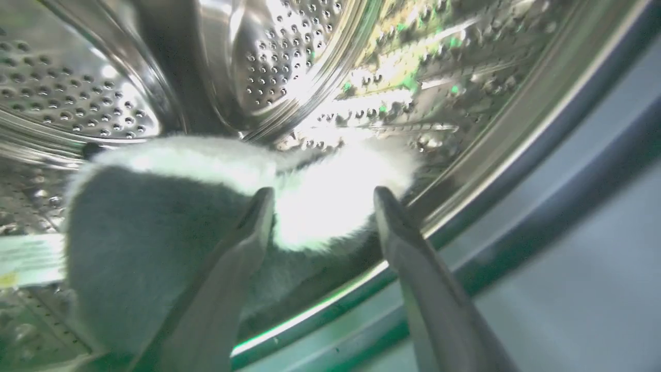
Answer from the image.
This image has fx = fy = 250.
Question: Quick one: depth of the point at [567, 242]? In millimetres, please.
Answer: 94

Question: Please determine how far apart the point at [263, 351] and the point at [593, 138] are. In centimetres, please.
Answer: 17.2

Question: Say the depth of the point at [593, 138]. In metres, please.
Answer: 0.090

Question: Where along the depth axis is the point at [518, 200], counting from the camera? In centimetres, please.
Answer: 10.4

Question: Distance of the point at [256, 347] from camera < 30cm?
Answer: yes

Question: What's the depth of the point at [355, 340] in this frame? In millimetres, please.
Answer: 121

